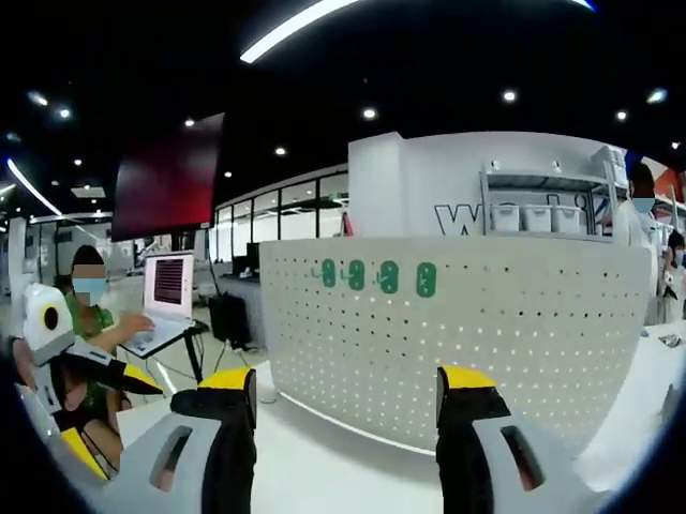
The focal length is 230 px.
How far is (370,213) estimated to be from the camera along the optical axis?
2679 mm

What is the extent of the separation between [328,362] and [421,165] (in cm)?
274.1

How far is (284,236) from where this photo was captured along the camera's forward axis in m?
4.520

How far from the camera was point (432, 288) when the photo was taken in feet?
0.890

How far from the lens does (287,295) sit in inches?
16.51

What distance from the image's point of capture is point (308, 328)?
0.398 m

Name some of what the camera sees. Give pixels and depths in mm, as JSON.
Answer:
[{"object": "pegboard mounting plate", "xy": [472, 343], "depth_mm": 245}]

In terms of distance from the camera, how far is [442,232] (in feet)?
8.089

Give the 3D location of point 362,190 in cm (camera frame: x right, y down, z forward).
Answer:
(20.1, -93.3, 271.1)

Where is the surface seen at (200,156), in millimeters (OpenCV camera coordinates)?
(-407, -303, 484)

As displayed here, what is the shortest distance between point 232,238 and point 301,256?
233.32 inches

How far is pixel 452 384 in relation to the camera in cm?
8.4

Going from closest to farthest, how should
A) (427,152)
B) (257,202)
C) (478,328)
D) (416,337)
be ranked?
(478,328) < (416,337) < (427,152) < (257,202)

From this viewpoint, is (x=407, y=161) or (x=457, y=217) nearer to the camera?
(x=457, y=217)

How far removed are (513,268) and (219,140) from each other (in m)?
0.700

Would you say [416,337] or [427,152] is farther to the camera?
[427,152]

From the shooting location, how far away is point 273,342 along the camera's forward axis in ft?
1.518

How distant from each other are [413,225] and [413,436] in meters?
2.591
